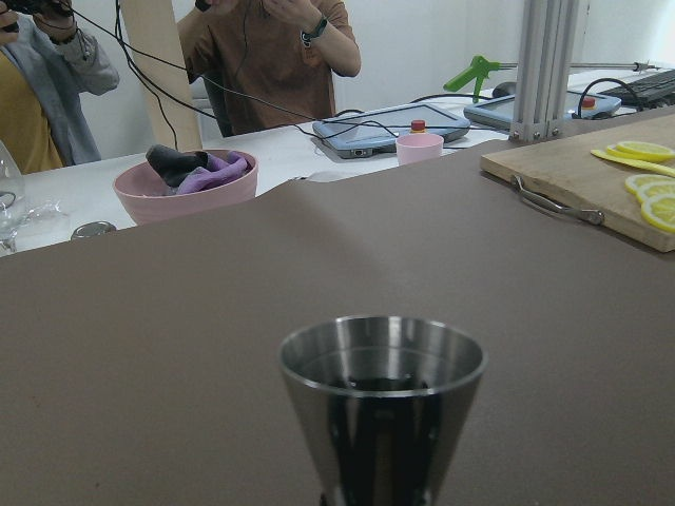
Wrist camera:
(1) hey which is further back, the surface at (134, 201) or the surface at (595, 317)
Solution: surface at (134, 201)
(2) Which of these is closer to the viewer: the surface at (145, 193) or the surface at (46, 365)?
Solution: surface at (46, 365)
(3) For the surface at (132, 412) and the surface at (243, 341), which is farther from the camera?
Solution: surface at (243, 341)
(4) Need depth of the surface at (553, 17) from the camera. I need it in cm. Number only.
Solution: 57.3
